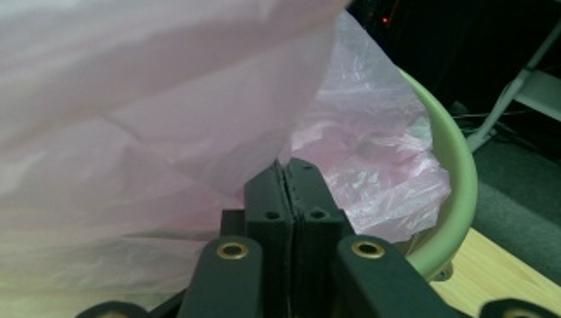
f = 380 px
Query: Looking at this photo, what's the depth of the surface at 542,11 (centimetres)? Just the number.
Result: 152.6
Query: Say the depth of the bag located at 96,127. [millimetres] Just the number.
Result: 107
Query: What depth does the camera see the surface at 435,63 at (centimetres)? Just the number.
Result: 163.7
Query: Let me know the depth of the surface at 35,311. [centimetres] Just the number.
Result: 12.1
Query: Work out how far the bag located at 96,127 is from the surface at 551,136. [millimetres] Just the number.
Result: 2166
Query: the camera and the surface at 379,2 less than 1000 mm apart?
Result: nope
